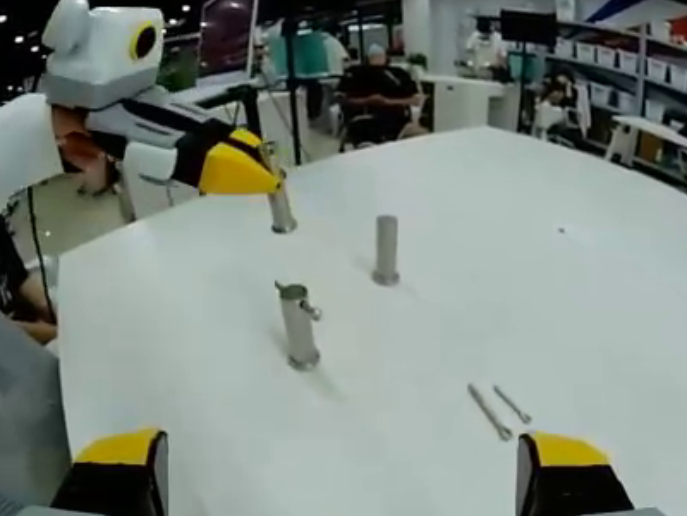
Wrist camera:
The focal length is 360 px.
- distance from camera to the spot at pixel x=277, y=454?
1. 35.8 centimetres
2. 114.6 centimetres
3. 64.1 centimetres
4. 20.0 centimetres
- 4
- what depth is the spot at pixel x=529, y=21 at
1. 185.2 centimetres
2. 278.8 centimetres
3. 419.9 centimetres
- 2
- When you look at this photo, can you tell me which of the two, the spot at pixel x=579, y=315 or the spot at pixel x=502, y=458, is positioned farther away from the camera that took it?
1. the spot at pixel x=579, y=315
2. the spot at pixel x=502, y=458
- 1
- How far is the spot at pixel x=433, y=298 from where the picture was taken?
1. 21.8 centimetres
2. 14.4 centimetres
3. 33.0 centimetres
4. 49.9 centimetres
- 3
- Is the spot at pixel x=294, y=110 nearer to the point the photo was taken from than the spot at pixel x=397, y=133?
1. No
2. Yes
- 2
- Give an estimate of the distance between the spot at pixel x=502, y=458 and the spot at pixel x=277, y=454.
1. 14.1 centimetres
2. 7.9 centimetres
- 1
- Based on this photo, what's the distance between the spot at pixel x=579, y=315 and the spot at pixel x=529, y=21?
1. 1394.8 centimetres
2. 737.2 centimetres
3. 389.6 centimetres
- 3
